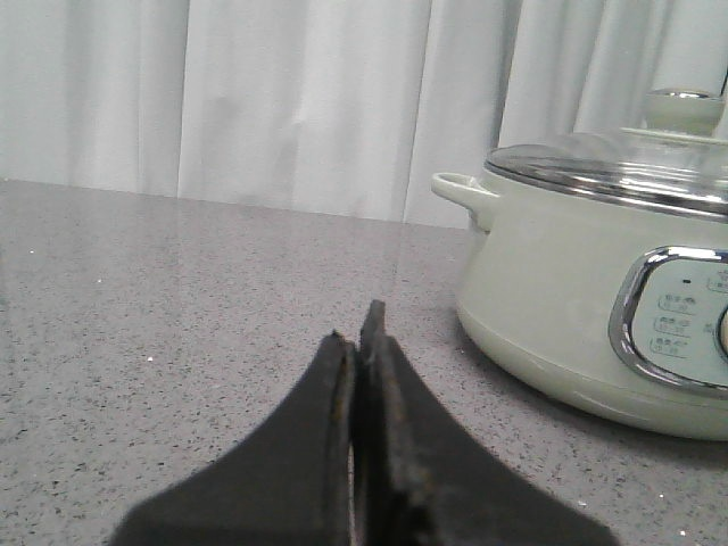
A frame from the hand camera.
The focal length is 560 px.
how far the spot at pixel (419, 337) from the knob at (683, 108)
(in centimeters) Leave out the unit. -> 23.3
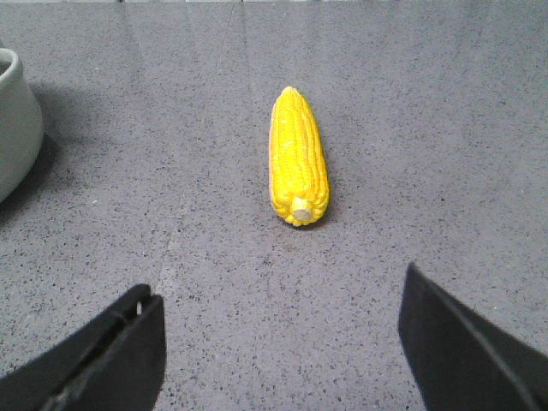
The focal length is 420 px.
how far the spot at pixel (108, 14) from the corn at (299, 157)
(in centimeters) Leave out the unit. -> 48.0
